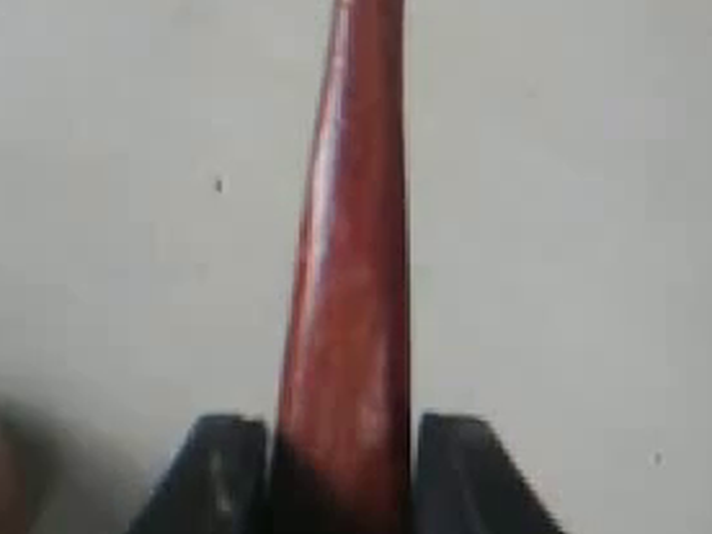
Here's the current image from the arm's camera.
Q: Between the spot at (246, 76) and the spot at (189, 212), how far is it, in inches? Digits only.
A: 1.3
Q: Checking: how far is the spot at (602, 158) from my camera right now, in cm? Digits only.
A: 28.4
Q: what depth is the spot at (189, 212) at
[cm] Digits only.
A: 27.7
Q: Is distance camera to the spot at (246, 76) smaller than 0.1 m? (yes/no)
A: no
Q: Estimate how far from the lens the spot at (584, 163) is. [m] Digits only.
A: 0.284
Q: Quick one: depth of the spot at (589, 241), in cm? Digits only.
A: 28.3
